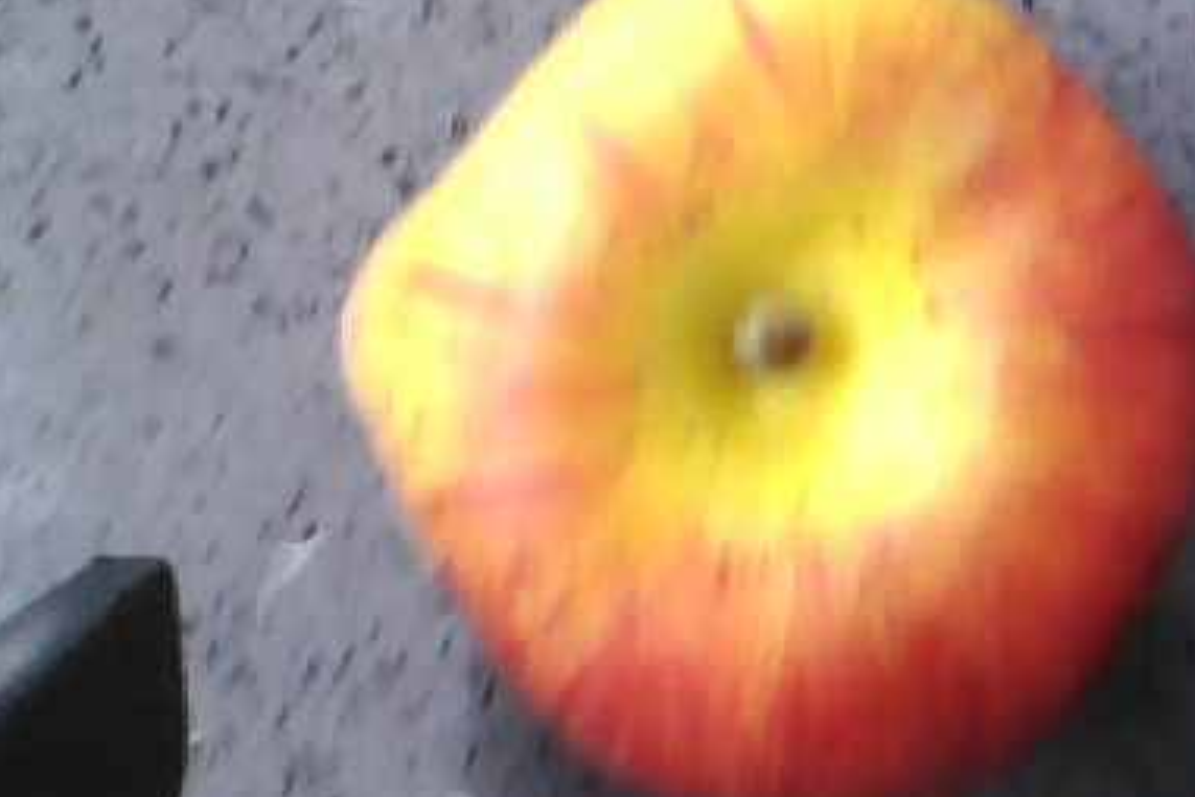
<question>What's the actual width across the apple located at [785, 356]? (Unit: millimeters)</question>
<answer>67 millimeters.</answer>
